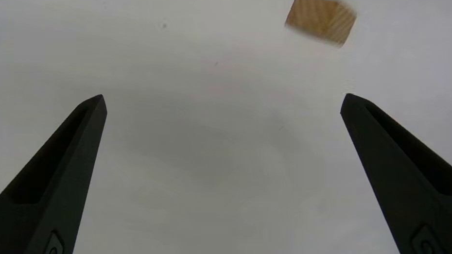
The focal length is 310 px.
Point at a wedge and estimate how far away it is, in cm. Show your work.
Position in the image: (321, 18)
Endpoints: (292, 4), (351, 28)
Size in pixels = √((351 − 292)² + (28 − 4)²) = 64 px
Actual size ≈ 4.9 cm
Depth = focal length × actual size ÷ size in pixels = 310 × 4.9 ÷ 64 = 23.7 cm
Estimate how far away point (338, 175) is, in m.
0.27
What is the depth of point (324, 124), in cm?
25.8
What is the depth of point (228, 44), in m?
0.25
